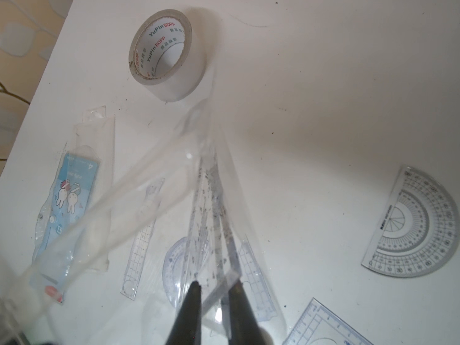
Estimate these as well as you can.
| Euclidean distance the tape roll at [166, 53] to the ruler at [135, 262] | 29.0 centimetres. |
| the tape roll span across | 10.5 centimetres. |
